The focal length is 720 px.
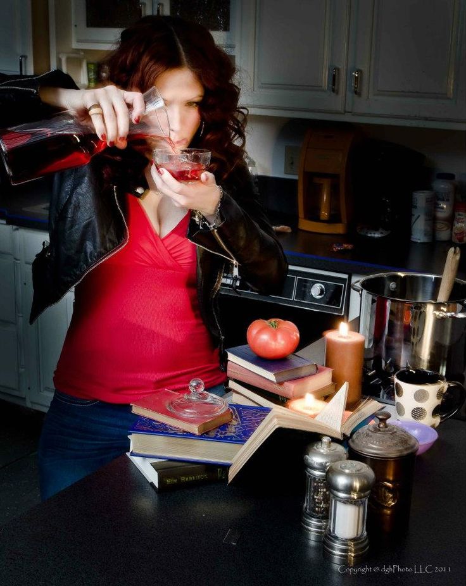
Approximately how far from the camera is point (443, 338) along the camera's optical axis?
1390 mm

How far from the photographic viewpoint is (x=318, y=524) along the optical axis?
0.96 m

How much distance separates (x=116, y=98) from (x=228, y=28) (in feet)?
6.33

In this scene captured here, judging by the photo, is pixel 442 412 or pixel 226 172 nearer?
pixel 442 412

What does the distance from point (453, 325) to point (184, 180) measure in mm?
590

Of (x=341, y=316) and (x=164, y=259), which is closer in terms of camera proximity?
(x=164, y=259)

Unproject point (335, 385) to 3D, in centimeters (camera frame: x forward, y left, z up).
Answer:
(129, -18, -17)

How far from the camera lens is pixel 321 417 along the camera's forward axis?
1066 mm

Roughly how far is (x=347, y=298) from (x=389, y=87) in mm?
835

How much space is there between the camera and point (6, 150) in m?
1.18

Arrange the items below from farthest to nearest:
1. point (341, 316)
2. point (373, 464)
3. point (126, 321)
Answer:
point (341, 316), point (126, 321), point (373, 464)

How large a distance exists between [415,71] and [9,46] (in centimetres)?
191

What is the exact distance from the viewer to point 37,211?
3.13 meters

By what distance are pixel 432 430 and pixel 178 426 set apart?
0.43 m

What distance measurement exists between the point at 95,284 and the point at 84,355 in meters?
0.16

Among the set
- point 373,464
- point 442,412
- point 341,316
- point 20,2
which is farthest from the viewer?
point 20,2

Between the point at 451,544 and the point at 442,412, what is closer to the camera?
the point at 451,544

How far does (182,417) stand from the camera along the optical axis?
3.60 ft

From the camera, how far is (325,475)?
3.09 ft

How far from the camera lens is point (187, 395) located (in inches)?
45.9

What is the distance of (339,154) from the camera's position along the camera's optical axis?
2.88 m

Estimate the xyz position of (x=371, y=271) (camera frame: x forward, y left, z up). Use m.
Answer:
(2.50, -0.48, 0.07)

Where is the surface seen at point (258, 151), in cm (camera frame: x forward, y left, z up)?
(341, -12, 67)
